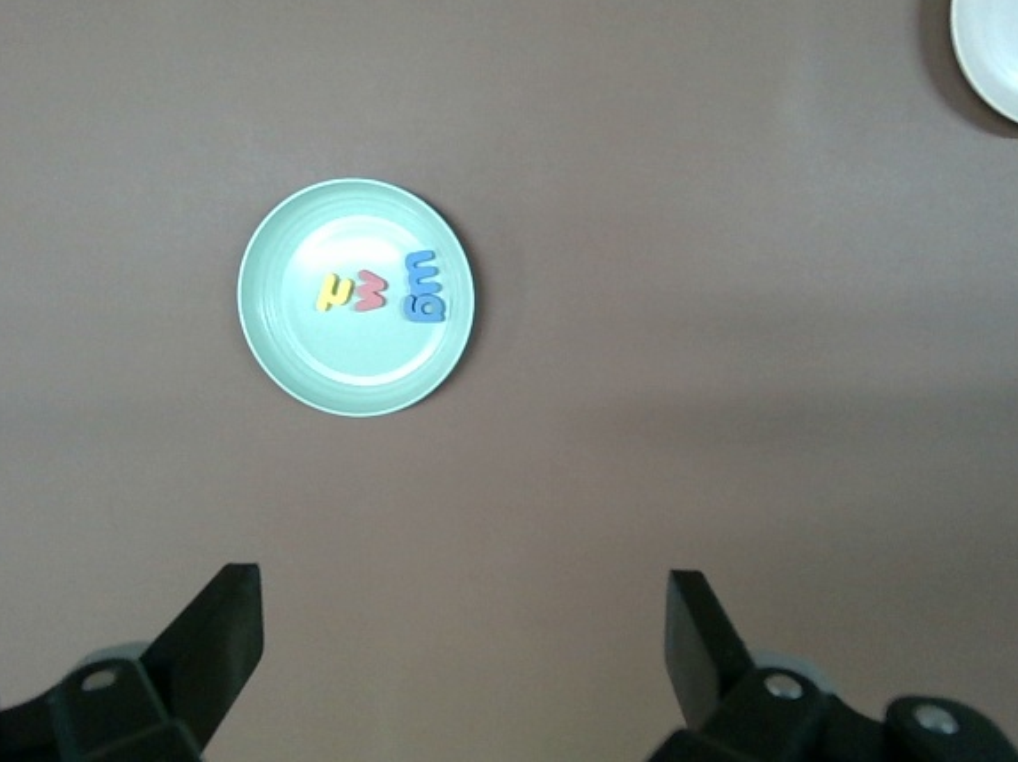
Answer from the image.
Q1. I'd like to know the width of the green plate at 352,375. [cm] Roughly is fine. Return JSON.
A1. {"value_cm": 20}

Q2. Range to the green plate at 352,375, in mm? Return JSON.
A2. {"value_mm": 604}

